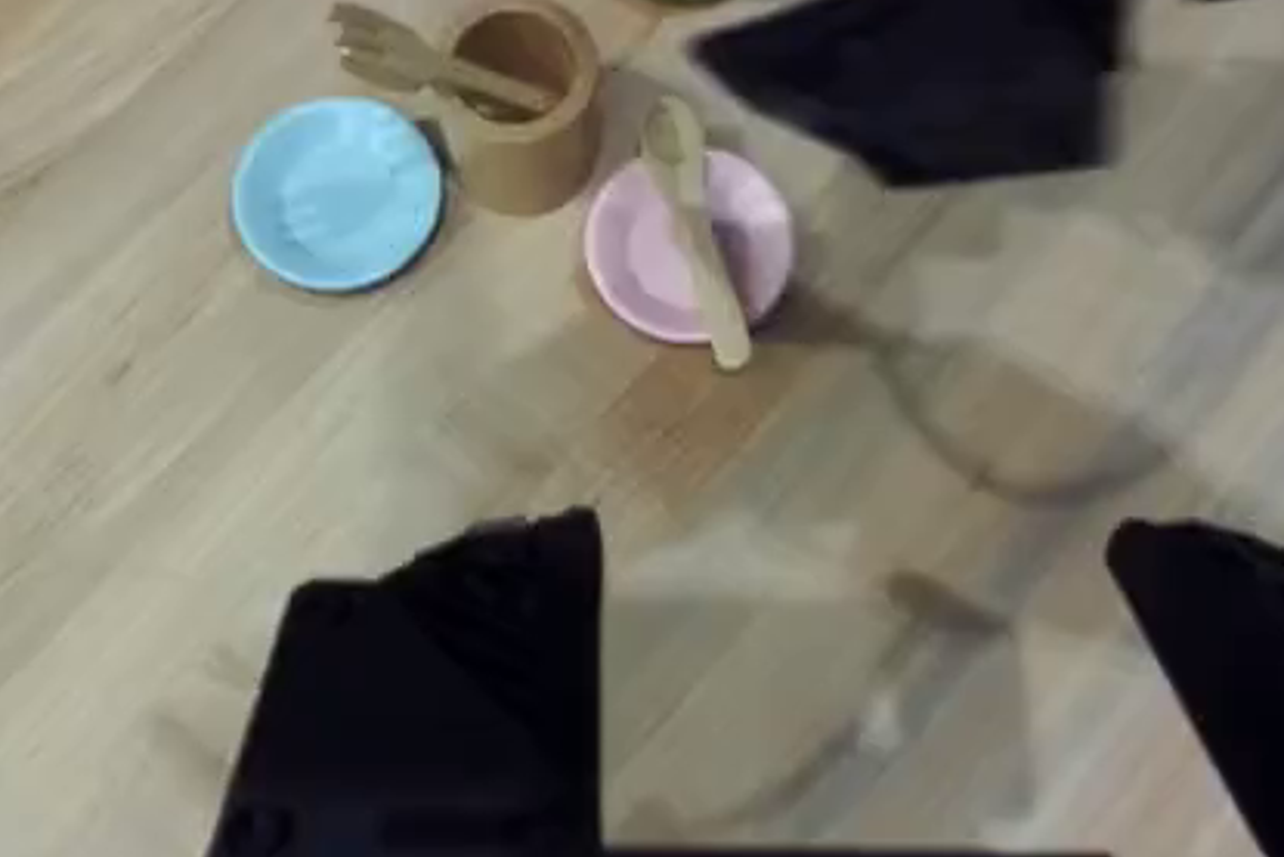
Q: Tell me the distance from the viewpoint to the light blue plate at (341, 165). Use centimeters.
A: Its depth is about 44.0 centimeters.
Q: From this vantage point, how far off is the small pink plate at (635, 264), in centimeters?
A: It's 43.1 centimeters away.
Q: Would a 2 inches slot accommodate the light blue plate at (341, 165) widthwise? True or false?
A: false
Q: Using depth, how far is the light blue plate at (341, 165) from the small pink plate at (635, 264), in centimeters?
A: 12.2 centimeters
